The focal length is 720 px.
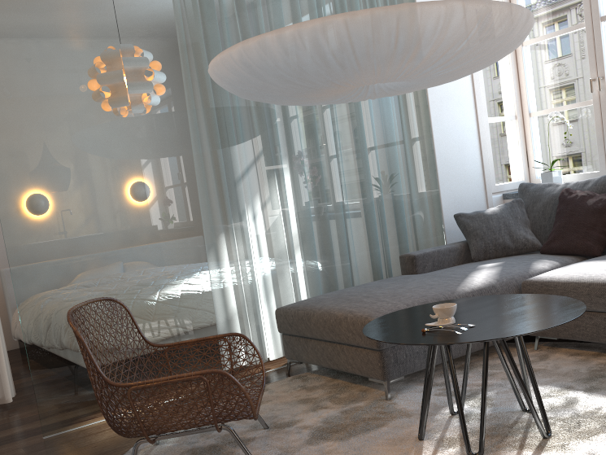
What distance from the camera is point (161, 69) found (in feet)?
13.3

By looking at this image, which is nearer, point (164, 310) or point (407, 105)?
point (164, 310)

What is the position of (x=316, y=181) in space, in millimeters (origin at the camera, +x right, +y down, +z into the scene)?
(89, -284, 4549)

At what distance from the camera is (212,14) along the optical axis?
4222 millimetres

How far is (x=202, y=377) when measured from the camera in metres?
2.59

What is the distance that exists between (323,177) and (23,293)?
1.90 meters

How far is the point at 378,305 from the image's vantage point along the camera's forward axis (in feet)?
11.6

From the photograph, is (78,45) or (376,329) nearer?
(376,329)

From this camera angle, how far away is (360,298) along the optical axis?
3803mm

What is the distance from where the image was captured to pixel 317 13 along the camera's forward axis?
4.60 m

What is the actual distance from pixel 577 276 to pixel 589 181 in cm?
111

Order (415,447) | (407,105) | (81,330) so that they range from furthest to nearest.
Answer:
(407,105) → (81,330) → (415,447)

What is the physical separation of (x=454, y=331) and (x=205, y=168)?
6.88ft

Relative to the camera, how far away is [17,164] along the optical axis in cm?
364

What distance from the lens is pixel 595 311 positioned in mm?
3466

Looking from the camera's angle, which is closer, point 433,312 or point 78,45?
point 433,312

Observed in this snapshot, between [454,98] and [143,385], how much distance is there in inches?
134

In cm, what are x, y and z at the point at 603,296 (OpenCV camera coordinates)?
(144, 33, 337)

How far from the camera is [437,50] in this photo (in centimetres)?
281

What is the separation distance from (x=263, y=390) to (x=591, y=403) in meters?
1.39

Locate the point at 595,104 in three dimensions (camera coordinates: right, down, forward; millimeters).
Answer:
(2043, -856, 4992)

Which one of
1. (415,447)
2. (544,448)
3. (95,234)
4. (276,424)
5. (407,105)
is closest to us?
(544,448)

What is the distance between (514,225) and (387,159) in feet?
3.09
